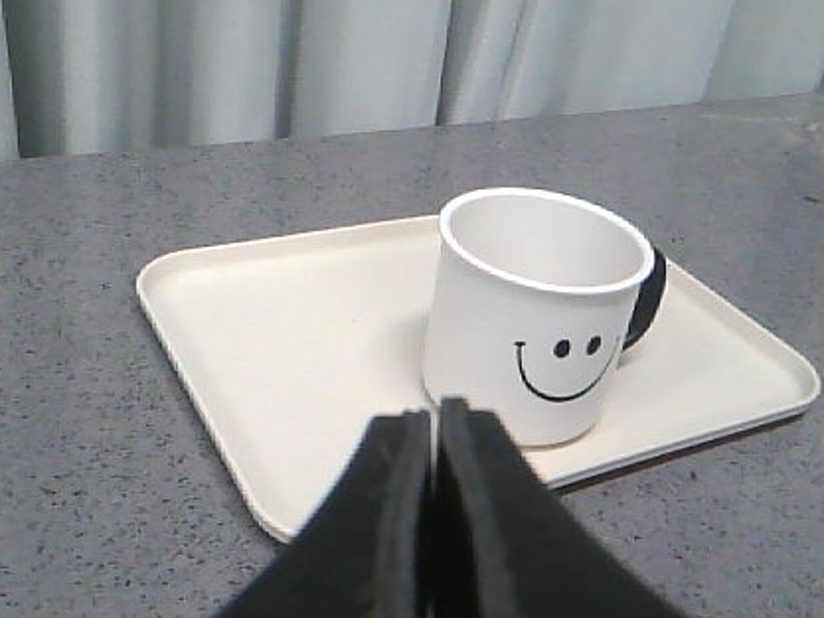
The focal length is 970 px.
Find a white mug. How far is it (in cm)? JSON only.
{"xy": [552, 354], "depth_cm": 39.3}
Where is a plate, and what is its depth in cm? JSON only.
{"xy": [293, 332], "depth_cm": 47.4}
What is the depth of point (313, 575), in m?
0.079
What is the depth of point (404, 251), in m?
0.562
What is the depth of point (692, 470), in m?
0.431
